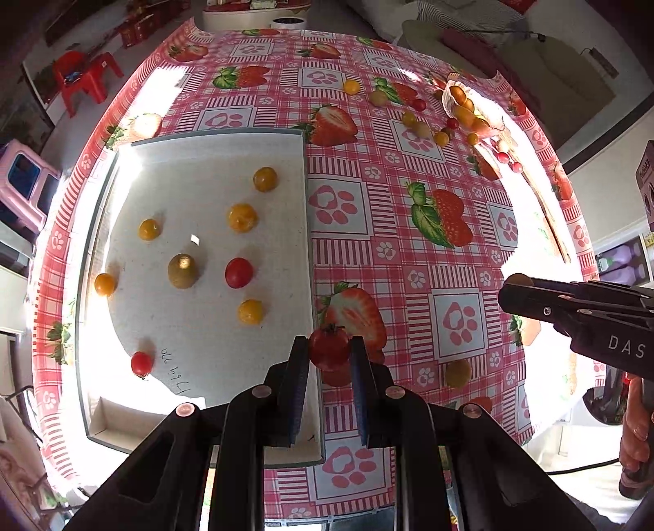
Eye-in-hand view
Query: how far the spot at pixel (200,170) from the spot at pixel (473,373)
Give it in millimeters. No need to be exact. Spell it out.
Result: Three hundred fifty-two millimetres.
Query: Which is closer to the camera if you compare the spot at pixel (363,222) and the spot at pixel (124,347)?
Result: The spot at pixel (124,347).
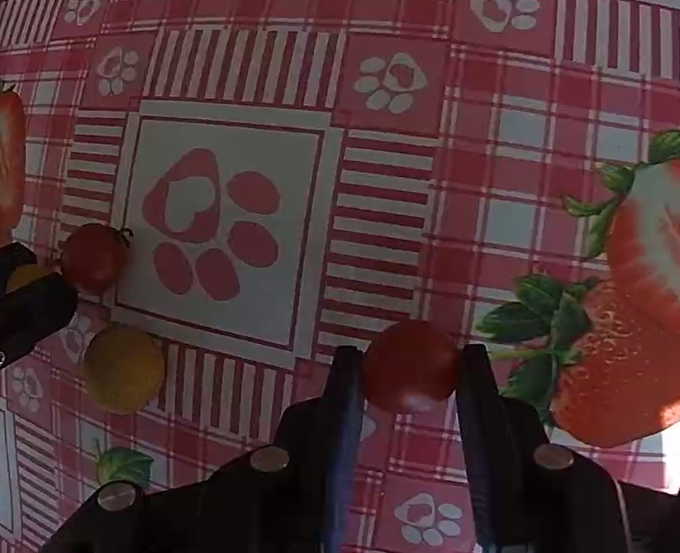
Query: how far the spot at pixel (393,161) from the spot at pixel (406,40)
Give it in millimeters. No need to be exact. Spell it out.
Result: Thirty-five millimetres.
